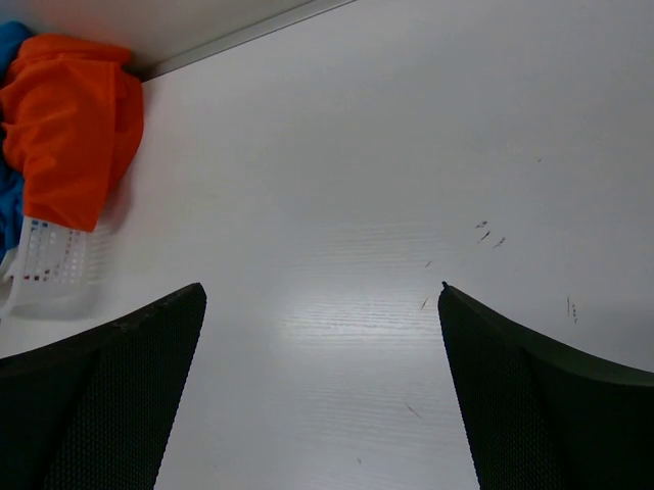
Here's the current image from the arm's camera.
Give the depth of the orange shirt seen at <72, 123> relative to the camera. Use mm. 530 millimetres
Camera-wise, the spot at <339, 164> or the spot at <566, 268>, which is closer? The spot at <566, 268>
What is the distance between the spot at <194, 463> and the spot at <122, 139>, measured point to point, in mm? 449 millimetres
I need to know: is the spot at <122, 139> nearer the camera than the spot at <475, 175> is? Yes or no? No
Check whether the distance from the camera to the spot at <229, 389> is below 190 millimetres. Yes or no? No
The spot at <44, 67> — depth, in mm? 525 millimetres
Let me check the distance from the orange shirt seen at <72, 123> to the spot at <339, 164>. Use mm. 376 millimetres
